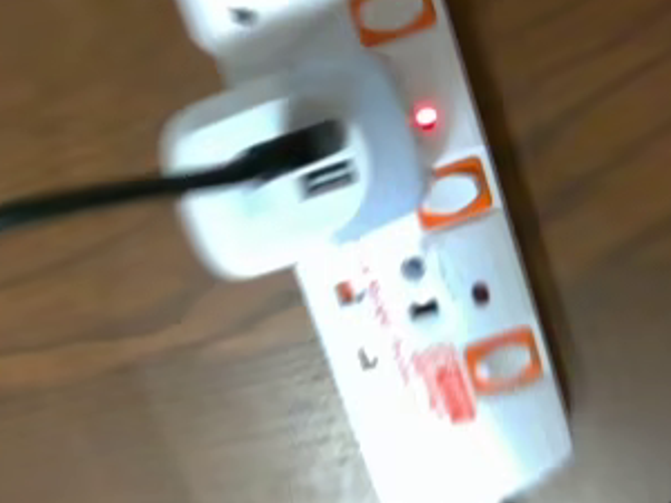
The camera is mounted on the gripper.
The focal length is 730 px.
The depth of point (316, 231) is 19cm.
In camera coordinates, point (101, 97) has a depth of 26cm.
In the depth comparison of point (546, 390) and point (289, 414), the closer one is point (546, 390).
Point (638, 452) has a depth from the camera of 24cm.
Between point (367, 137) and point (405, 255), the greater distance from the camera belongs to point (405, 255).
